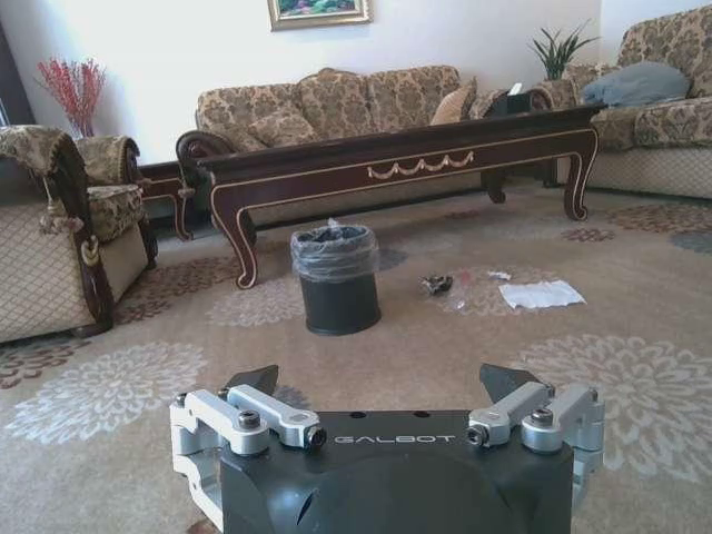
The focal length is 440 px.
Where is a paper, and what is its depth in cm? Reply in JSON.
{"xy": [541, 294], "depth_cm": 128.8}
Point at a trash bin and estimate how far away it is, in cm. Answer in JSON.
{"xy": [335, 277], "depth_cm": 116.4}
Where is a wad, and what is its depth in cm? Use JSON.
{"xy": [437, 285], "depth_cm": 138.0}
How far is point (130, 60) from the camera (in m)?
3.195
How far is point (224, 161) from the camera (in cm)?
152.4
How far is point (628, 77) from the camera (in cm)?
237.9
